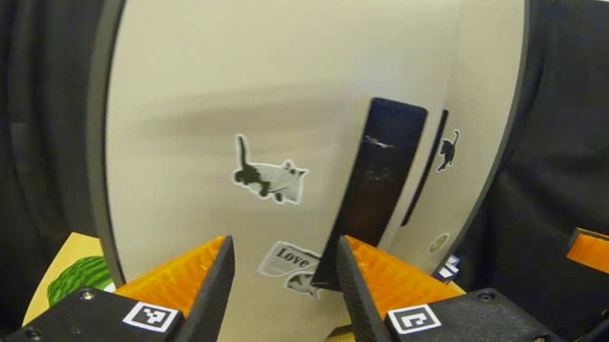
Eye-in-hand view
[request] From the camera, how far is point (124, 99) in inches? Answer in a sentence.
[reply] It's roughly 6.7 inches from the lens.
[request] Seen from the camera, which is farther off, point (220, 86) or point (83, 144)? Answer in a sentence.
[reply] It would be point (83, 144).
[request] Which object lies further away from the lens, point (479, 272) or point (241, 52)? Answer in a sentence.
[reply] Point (479, 272) lies farther out.
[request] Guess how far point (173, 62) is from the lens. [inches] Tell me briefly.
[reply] Looks like 6.4 inches.
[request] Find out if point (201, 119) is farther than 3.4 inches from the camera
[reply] yes
